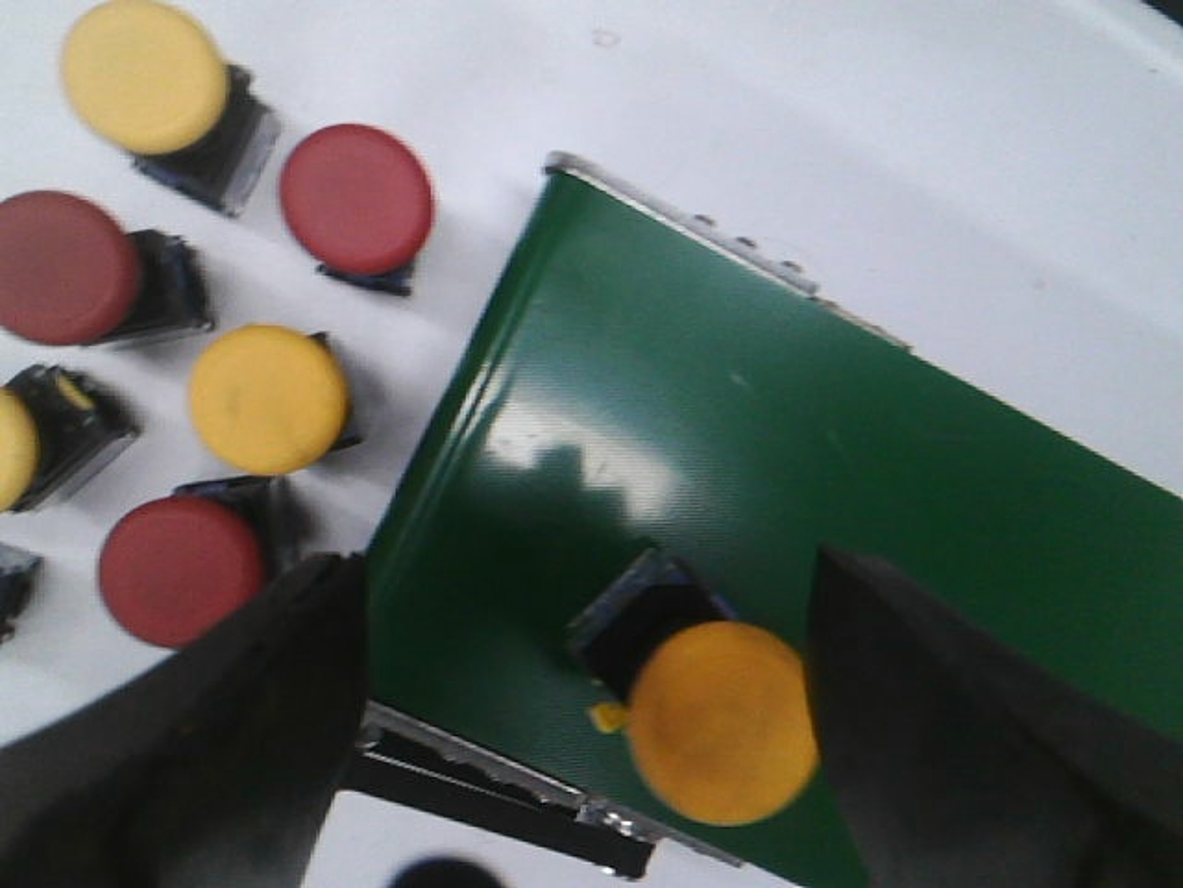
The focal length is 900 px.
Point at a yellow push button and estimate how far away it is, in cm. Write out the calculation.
Location: (19, 430)
Opposite edges: (20, 400), (20, 498)
Apparent size = 498 − 400 = 98 px
Physical size ≈ 2.4 cm
Depth = focal length × physical size / apparent size = 900 × 2.4 / 98 = 22.0 cm
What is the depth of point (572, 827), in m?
0.264
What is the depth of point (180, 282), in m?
0.268
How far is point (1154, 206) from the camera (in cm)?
34.8
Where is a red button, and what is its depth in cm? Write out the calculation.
Location: (67, 258)
Opposite edges: (70, 195), (70, 343)
Apparent size = 343 − 195 = 148 px
Physical size ≈ 3.6 cm
Depth = focal length × physical size / apparent size = 900 × 3.6 / 148 = 21.9 cm
